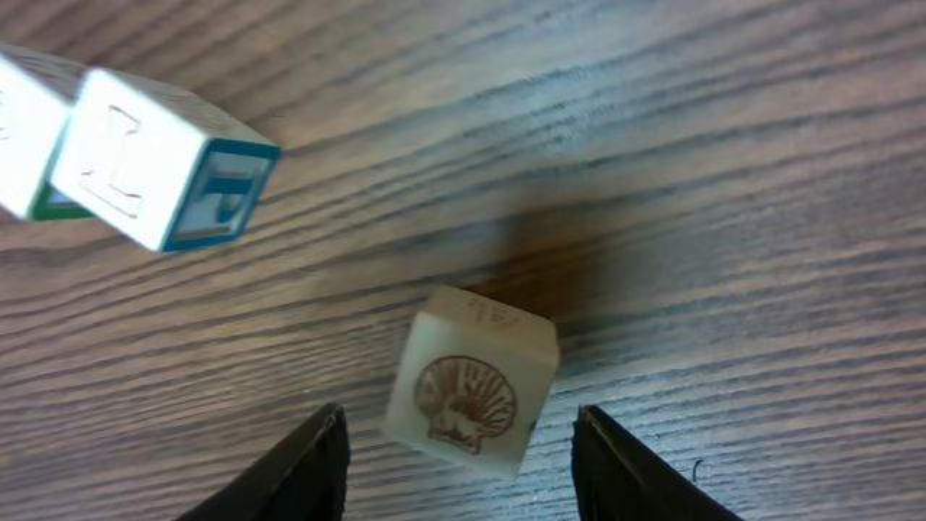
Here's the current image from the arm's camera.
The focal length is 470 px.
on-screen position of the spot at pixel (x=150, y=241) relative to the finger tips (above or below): Above
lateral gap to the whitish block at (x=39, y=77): Left by 0.095 m
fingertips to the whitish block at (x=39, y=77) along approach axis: 0.040 m
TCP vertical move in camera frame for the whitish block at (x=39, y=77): Up
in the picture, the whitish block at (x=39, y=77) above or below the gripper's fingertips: Above
